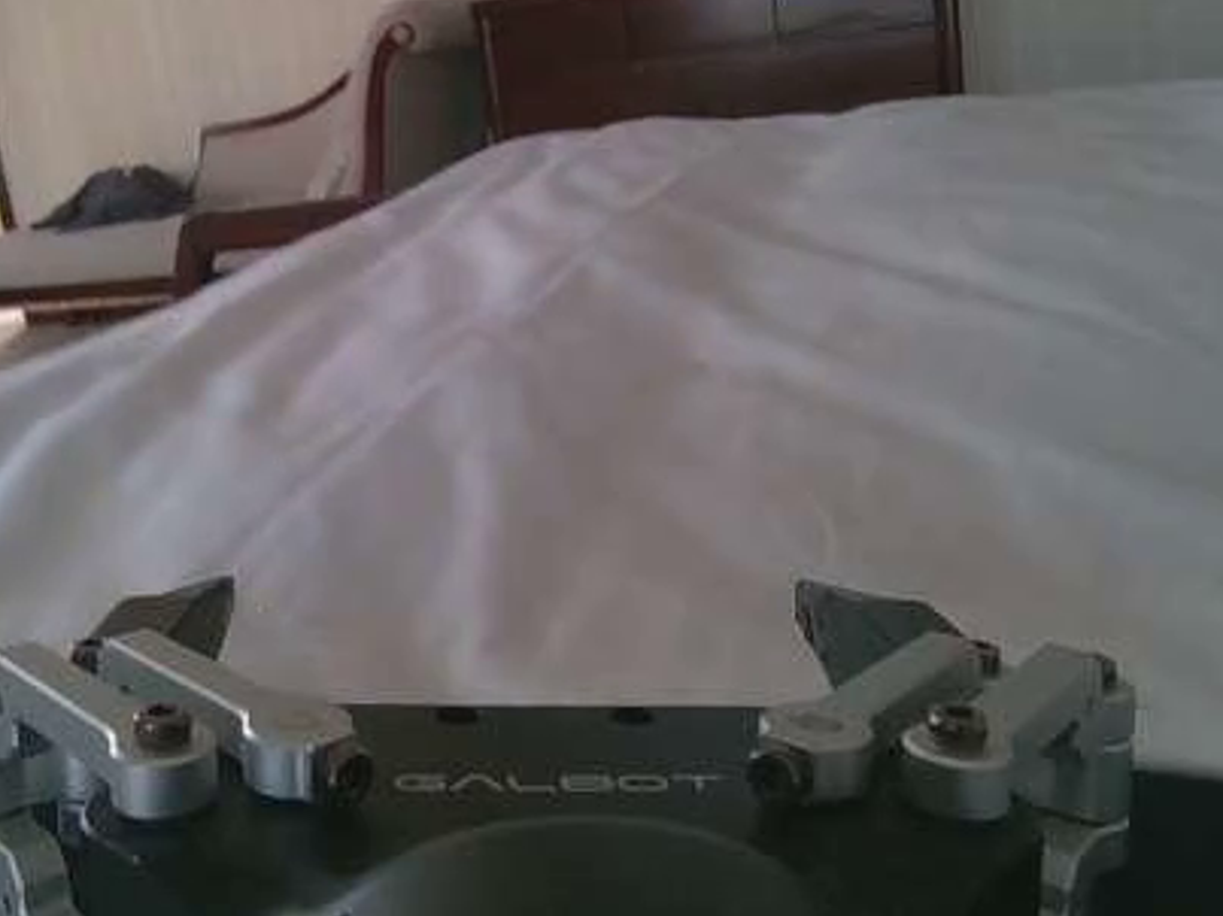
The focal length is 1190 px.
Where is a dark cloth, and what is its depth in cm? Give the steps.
Pixel: (119, 198)
Edge pixels: (62, 204), (185, 186)
Size in the image = √((185 - 62)² + (204 - 186)²) = 124 px
Actual size ≈ 41.1 cm
Distance from the camera = focal length · actual size / size in the image = 1190 · 41.1 / 124 = 394.4 cm
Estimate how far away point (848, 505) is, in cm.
35.6
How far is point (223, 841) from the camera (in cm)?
11.3
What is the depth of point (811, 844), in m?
0.112
